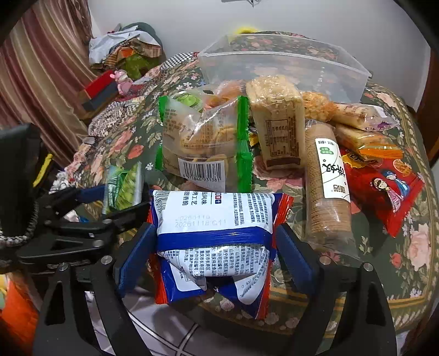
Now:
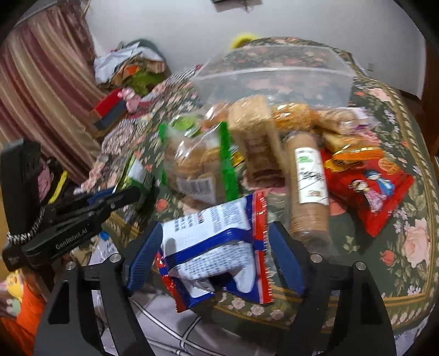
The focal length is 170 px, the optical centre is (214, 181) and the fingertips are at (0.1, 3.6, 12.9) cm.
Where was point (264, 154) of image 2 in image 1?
[285, 139]
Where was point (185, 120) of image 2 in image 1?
[187, 97]
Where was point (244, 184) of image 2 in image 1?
[254, 173]
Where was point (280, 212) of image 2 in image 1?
[297, 208]
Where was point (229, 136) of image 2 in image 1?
[247, 114]
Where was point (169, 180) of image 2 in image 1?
[165, 162]
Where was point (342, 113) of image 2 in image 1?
[364, 108]
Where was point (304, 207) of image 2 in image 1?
[329, 204]
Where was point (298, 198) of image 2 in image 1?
[322, 193]
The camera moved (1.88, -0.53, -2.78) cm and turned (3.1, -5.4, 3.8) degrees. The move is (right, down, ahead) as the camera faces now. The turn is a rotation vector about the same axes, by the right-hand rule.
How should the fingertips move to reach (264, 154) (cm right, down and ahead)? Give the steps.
Match in image 1: (285, 139)
Lens distortion: too large to triangulate
Depth by eye ~ 13.6 cm
Right of the camera ~ 4.2 cm
Down from the camera ~ -2.3 cm
Offset = (right, down, depth) - fingertips = (4.2, -2.3, 13.6) - (0.1, 3.6, 12.9) = (4.1, -5.9, 0.7) cm
Between the fingers? no
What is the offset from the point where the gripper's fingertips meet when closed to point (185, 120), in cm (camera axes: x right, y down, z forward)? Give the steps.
Match in image 1: (187, 97)
Lens distortion: too large to triangulate
Depth by eye ~ 23.7 cm
Right of the camera ~ -4.3 cm
Down from the camera ~ -9.1 cm
Offset = (right, down, depth) - fingertips = (-4.3, -9.1, 23.7) - (0.1, 3.6, 12.9) = (-4.4, -12.7, 10.8) cm
Between the fingers? no
